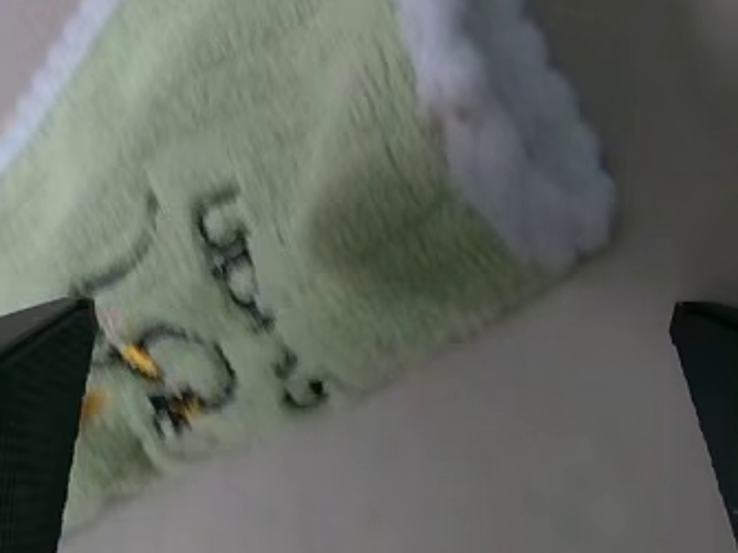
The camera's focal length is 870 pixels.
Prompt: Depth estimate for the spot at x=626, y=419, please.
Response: 104 millimeters

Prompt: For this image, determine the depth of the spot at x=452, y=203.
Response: 101 millimeters

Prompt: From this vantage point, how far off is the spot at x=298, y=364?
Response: 132 millimeters

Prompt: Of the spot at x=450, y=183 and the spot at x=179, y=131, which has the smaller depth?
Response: the spot at x=450, y=183

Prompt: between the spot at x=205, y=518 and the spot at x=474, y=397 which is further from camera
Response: the spot at x=205, y=518

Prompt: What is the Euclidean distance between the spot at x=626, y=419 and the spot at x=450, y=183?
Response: 34 millimeters

